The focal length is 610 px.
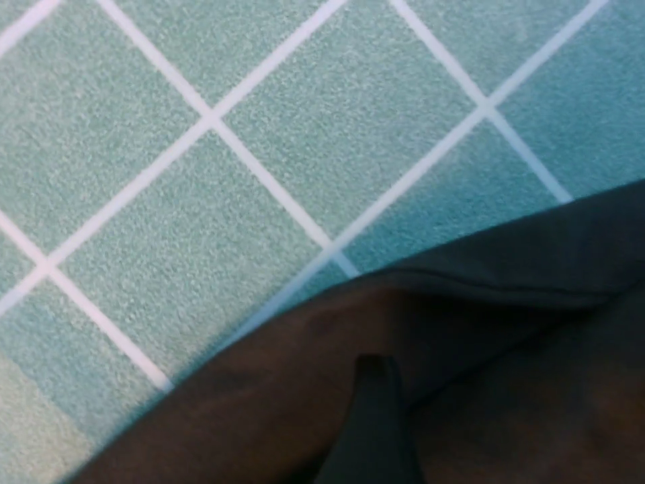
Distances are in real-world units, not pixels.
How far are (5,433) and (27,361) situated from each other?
18 mm

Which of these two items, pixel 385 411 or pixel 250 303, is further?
pixel 250 303

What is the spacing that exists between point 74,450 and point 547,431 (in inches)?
4.21

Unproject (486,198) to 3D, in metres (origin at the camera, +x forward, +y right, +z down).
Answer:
(0.144, 0.038, -0.010)

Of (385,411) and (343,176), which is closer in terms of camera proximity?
(385,411)

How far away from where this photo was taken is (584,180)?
146 mm

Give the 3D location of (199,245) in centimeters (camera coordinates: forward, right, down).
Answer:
(13.7, -2.8, 0.1)

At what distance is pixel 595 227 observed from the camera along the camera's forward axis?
14.1 cm

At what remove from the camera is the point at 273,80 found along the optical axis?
13.7 cm

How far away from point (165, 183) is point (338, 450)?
0.249ft

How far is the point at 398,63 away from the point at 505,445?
9.0cm

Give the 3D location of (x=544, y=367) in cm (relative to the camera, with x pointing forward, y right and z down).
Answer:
(13.8, 5.0, 2.8)

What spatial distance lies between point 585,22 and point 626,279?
0.198 ft

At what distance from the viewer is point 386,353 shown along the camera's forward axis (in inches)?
5.46

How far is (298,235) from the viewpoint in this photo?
140mm

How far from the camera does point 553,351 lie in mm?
139

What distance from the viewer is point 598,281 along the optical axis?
0.461ft

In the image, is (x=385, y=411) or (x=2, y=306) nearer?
(x=385, y=411)

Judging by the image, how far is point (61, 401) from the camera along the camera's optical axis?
0.135m

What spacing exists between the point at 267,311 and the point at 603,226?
0.259ft

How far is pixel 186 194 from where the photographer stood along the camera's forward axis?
136 mm
